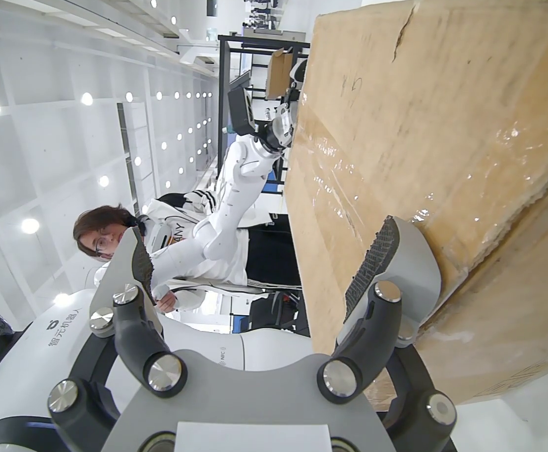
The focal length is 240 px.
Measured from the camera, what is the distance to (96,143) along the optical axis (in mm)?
4098

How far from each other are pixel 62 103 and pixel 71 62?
726mm

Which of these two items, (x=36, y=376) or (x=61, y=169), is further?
(x=61, y=169)

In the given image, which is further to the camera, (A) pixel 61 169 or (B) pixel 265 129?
(A) pixel 61 169

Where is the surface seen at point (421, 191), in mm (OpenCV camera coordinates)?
(61, -14, 100)

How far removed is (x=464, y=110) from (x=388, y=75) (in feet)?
0.176

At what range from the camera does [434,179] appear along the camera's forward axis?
93 mm

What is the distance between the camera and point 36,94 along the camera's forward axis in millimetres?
2881

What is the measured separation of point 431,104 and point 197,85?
7931 mm

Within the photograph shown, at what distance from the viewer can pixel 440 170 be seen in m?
0.091

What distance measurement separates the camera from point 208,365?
0.217ft

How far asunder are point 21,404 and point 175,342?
0.751 ft

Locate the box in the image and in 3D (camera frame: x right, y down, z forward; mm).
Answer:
(424, 108), at (63, -49, 97)

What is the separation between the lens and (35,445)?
11.25 inches

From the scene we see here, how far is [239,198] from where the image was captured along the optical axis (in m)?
0.598

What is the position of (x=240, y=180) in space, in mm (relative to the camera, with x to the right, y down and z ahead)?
(-88, -104, 537)

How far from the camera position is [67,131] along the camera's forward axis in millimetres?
3502

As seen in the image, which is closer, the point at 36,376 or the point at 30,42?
the point at 36,376
